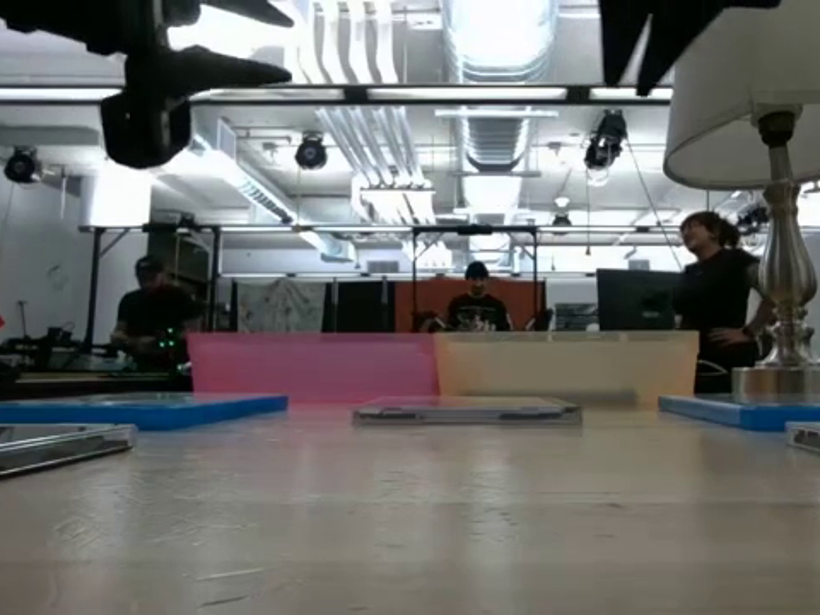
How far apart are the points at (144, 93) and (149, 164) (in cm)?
4.3
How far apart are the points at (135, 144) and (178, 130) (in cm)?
5.6
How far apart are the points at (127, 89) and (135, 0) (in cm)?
4.9
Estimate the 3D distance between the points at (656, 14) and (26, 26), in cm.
38.5
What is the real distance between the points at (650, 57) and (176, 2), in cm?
32.6
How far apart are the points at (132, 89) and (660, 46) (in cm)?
33.9
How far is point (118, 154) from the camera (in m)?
0.35
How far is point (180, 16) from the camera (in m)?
0.39
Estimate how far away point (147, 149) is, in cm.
34.8
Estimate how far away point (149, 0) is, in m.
0.32
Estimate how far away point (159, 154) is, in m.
0.37
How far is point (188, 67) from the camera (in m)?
0.33
